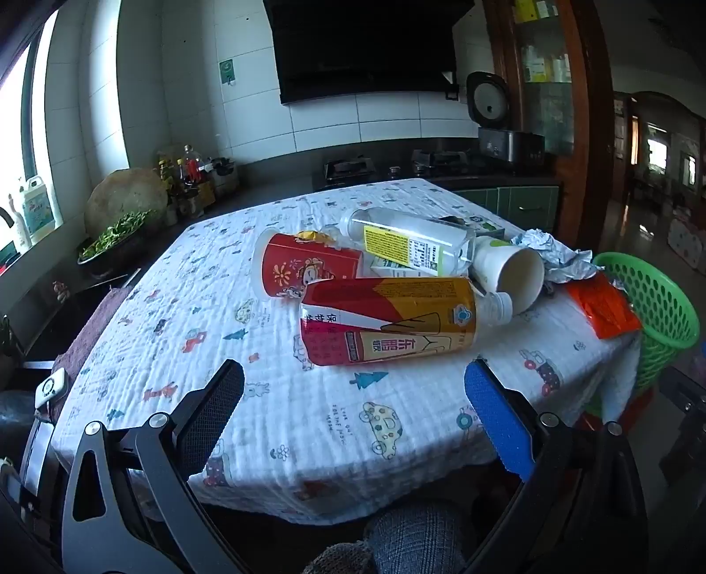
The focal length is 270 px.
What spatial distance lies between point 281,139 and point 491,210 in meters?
1.018

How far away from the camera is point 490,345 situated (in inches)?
9.06

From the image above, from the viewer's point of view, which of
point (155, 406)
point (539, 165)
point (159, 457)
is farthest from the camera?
point (539, 165)

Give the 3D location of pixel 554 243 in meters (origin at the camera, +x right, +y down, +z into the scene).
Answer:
(0.206, -0.044, 0.224)

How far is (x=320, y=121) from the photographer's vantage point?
45.56 inches

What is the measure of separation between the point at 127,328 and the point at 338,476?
0.398 metres

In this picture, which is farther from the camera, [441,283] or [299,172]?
[299,172]

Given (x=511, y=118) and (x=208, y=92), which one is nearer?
(x=208, y=92)

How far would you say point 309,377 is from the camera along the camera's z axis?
229 mm

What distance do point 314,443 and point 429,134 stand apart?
4.890ft

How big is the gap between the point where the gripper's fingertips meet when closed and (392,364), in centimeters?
11.1

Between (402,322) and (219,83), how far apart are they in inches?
56.58

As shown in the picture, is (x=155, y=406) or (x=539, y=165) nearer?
(x=155, y=406)

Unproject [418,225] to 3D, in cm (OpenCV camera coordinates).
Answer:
(6.5, -6.2, 27.2)

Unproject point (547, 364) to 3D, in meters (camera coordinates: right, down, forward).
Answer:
(0.175, 0.072, 0.195)

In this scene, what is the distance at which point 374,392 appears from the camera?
0.686 ft

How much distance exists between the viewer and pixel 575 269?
0.211 m

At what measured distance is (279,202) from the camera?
0.771 metres

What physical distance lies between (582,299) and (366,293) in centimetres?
25.6

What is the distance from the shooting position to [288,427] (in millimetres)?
188

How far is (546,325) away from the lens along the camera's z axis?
235mm

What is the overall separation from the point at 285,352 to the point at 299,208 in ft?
1.667

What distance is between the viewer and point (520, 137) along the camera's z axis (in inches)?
33.86

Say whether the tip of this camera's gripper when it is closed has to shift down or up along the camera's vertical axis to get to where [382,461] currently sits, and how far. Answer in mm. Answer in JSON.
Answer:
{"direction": "down", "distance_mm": 88}

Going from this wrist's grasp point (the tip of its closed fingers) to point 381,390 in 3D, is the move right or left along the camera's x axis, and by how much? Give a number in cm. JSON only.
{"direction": "right", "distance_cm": 2.1}

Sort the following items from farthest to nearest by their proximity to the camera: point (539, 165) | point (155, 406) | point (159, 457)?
point (539, 165) > point (155, 406) > point (159, 457)

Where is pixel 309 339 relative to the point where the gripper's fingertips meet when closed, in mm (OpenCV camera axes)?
(-35, 7, 75)
